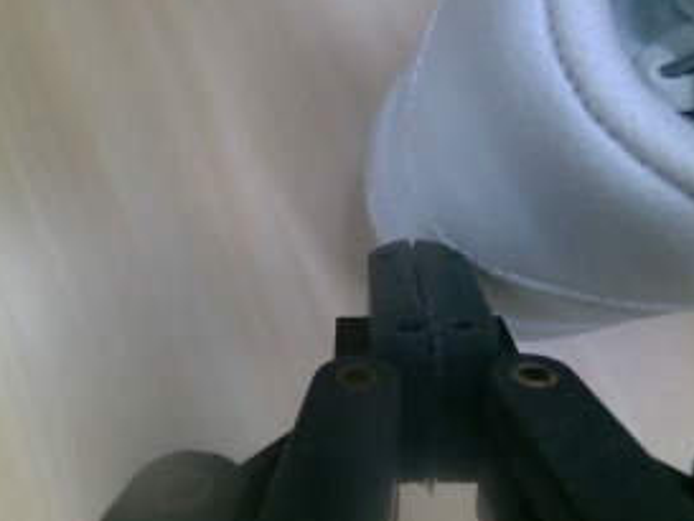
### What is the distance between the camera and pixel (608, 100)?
Approx. 7 cm.

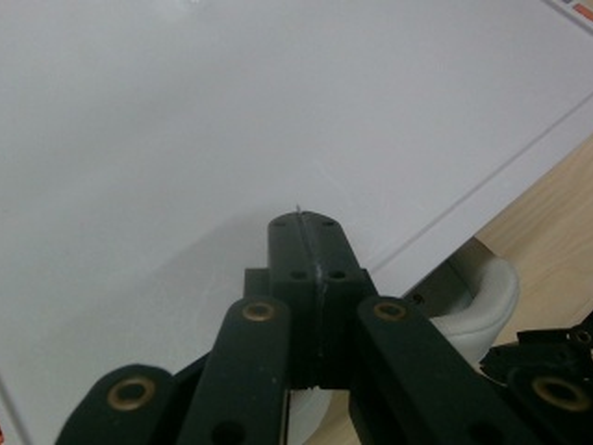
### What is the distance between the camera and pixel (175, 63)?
Approx. 14 cm.

